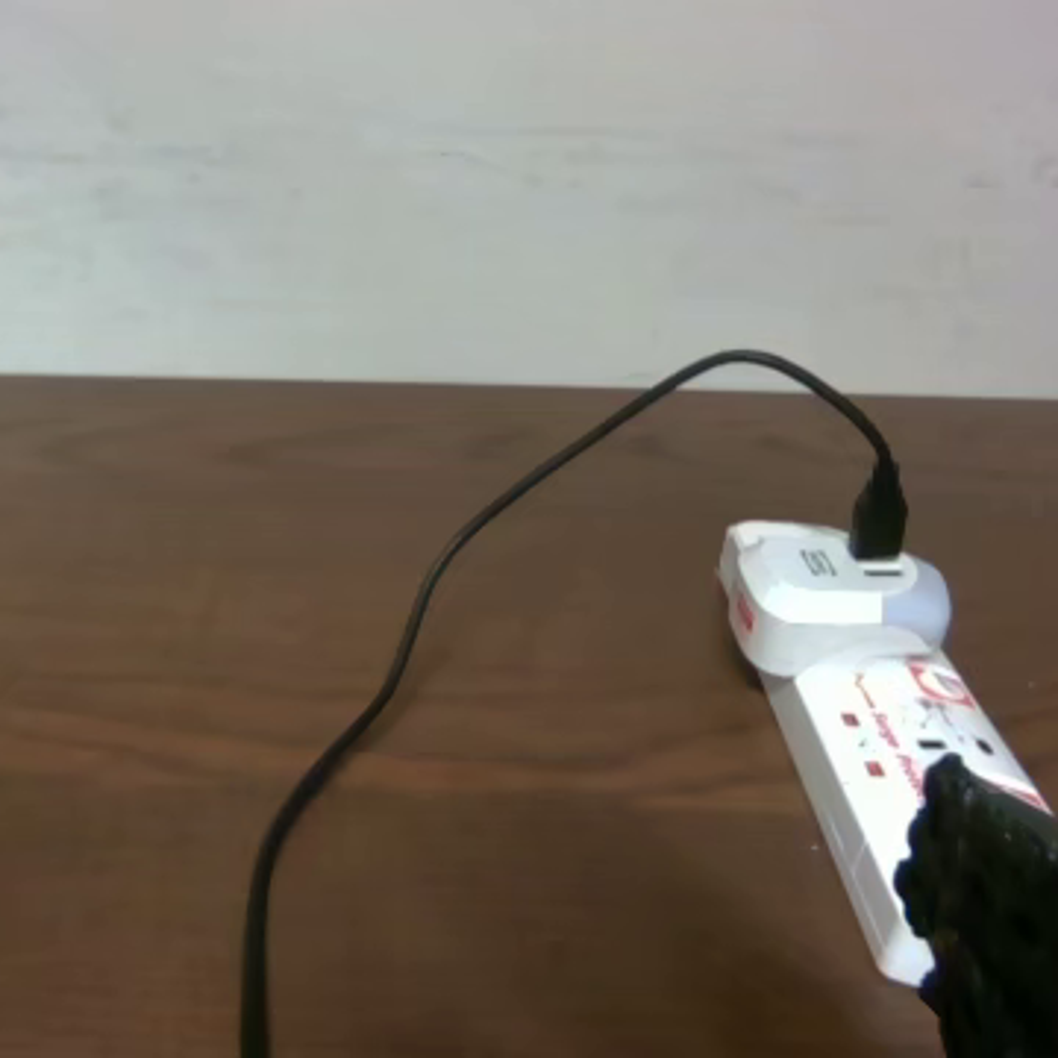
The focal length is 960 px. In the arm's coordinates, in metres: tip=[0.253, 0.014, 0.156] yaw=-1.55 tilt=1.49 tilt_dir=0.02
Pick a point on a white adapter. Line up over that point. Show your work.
White adapter: at (839, 618)
Going straight down, the gripper lands: below the picture
Offset right in the picture: about 0.144 m
Offset up in the picture: about 0.203 m
Picture right, in the arm's axes = (cos(yaw), sin(yaw)) = (cos(-1.55), sin(-1.55)) = (0.021, -1.000)
Picture up, in the arm's axes = (-sin(yaw), cos(yaw)) = (1.000, 0.021)
Move = offset right * picture right + offset up * picture up = 0.144 * (0.021, -1.000) + 0.203 * (1.000, 0.021) = (0.206, -0.140) m
Goal = tip + move = (0.253, 0.014) + (0.206, -0.140) = (0.459, -0.126) m
Length of the move = sqrt(0.206^2 + (-0.140)^2) = 0.249 m
Lined up already (within 0.02 m)? 0.249 >= 0.02, so no
